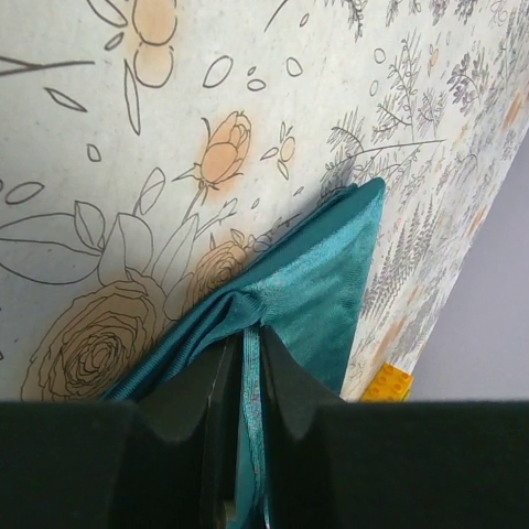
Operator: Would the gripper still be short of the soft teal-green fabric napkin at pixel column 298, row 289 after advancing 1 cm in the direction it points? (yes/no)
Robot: yes
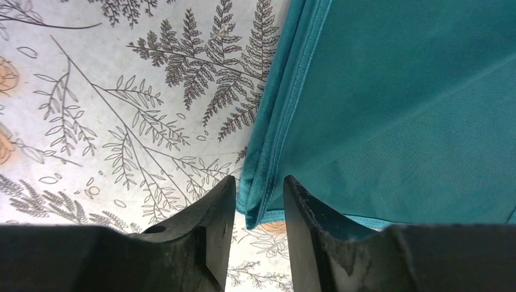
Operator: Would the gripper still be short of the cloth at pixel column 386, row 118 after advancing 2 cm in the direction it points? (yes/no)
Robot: yes
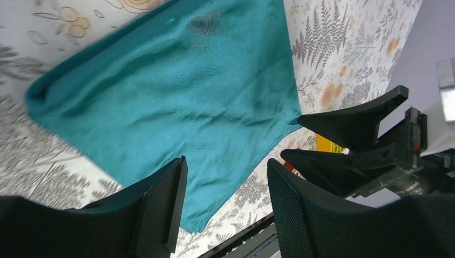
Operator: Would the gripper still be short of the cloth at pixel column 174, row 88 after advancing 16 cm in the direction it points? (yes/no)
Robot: no
